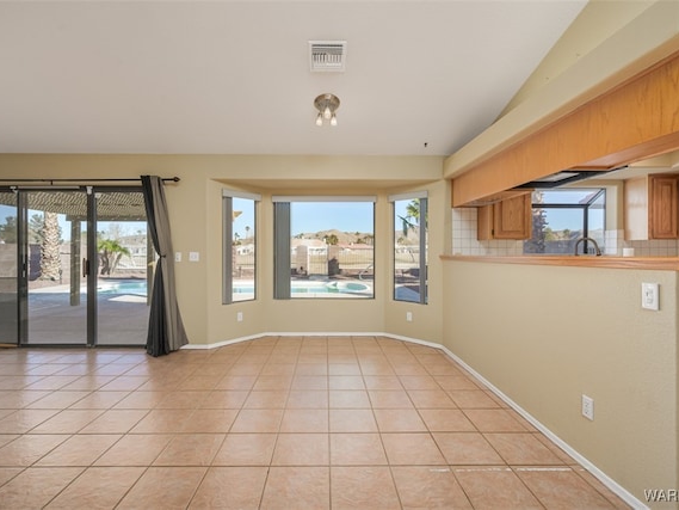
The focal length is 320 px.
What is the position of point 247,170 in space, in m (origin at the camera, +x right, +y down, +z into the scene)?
(-1.22, -1.12, 4.14)

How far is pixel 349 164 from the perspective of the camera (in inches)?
165

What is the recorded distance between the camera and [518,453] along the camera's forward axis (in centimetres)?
210

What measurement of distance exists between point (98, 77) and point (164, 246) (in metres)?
1.93

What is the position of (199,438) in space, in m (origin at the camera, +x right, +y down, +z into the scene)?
(-0.99, 1.30, 2.19)

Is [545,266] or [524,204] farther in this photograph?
[524,204]

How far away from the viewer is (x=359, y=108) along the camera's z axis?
3.40 meters

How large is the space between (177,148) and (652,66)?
439 centimetres

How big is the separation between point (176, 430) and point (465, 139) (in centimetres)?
418

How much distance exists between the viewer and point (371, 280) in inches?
196

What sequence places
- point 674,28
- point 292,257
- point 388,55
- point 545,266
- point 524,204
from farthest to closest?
point 292,257 > point 524,204 > point 388,55 > point 545,266 > point 674,28

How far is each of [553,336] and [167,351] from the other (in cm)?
412

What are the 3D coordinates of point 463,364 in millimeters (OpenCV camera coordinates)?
(1401, 1245, 3634)

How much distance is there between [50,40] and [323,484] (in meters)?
4.01

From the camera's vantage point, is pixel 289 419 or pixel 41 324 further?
pixel 41 324

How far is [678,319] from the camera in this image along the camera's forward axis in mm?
1490

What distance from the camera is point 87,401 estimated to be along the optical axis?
2.70 meters

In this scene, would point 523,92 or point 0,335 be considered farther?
point 0,335

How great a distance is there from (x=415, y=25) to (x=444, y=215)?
2248 mm

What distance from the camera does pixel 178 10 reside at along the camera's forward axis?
2428 mm

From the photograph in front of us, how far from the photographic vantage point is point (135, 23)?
8.21 feet

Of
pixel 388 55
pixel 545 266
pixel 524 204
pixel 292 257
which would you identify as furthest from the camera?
pixel 292 257

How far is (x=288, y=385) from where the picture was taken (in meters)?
3.08
